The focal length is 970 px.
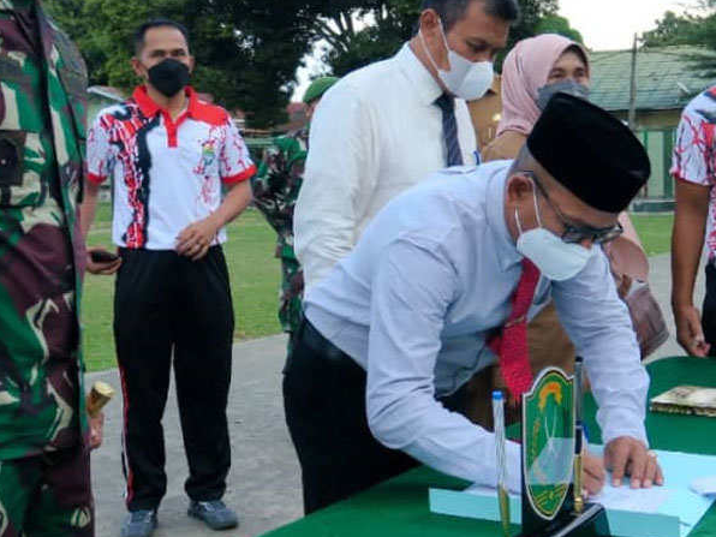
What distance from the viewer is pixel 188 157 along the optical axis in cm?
394

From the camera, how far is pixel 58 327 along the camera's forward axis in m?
1.77

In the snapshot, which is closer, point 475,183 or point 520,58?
point 475,183

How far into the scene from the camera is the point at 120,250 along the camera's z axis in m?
3.92

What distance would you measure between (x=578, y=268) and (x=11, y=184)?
1.03 meters

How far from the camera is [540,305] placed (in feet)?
7.59

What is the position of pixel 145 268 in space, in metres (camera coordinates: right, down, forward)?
(-0.81, 0.00, 3.81)

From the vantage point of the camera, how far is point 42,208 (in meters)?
1.74

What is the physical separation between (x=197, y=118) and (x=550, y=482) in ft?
9.55

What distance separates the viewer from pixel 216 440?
394 centimetres

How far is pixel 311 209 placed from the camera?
8.71 ft

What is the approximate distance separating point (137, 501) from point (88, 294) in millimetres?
6795

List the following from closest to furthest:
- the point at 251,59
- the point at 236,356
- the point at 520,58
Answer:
the point at 520,58
the point at 236,356
the point at 251,59

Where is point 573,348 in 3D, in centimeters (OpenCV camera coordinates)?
(64, 24, 287)

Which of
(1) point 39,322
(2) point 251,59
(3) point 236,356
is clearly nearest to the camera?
(1) point 39,322

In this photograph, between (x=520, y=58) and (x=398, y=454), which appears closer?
(x=398, y=454)

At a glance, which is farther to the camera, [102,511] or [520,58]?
[102,511]

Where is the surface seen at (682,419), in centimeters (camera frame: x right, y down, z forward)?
(79, 37, 234)

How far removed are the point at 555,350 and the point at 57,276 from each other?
1554 mm

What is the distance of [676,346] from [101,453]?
12.9ft

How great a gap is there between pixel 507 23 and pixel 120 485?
9.12ft

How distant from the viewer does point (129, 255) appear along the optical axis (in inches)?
152

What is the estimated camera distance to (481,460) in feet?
5.68
